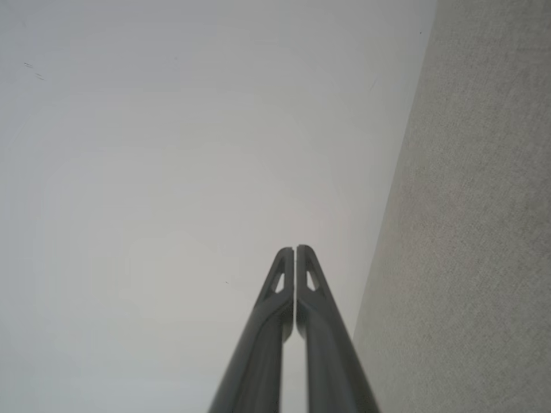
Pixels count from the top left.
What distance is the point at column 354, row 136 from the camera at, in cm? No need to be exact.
51 centimeters.

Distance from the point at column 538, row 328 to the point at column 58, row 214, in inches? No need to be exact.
28 inches.

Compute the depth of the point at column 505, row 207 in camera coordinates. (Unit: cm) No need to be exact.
17 centimeters.

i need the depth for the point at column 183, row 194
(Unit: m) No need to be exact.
0.55 meters.

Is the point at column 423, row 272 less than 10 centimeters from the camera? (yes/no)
No.

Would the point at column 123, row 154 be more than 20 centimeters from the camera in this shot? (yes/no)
Yes.

